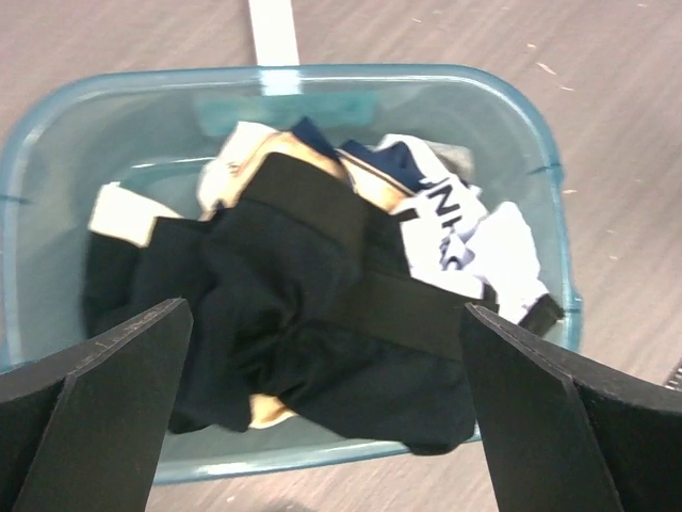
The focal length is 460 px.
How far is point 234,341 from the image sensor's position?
0.244 meters

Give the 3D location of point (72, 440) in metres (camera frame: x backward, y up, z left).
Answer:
(-0.081, -0.033, 0.048)

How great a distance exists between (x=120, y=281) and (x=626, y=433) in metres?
0.316

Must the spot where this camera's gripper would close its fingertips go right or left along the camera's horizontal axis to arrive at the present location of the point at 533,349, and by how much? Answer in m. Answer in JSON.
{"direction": "right", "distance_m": 0.049}

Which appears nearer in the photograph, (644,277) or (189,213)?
(189,213)

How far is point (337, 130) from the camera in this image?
0.359 m

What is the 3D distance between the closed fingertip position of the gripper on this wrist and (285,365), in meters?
0.128

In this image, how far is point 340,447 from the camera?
27.9 centimetres

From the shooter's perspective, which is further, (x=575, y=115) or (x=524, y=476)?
(x=575, y=115)

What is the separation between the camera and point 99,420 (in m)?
0.090

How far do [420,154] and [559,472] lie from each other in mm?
285

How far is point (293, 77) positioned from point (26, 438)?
273 millimetres

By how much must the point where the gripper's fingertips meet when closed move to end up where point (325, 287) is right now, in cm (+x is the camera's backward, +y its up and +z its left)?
(-9.0, 0.2, 0.2)

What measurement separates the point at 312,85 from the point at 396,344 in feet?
0.576

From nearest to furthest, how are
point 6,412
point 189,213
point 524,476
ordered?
point 6,412
point 524,476
point 189,213

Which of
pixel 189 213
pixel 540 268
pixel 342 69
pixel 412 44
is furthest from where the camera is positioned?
pixel 412 44

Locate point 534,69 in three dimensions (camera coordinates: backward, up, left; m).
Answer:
(-0.420, 0.168, -0.175)

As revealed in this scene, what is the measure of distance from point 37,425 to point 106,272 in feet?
0.913

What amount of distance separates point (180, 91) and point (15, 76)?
0.168 meters

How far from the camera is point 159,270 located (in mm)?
270

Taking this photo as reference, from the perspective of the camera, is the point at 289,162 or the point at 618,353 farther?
the point at 618,353

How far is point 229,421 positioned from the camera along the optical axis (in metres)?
0.245

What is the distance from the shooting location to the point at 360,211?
10.52 inches

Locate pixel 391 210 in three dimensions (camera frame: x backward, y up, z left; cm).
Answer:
(-31.0, 3.0, -3.4)

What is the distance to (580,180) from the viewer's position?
1.365 ft

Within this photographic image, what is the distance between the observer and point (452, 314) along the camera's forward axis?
0.280 metres

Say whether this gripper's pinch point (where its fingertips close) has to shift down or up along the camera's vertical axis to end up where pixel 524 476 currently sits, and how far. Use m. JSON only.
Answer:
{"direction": "down", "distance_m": 0.029}
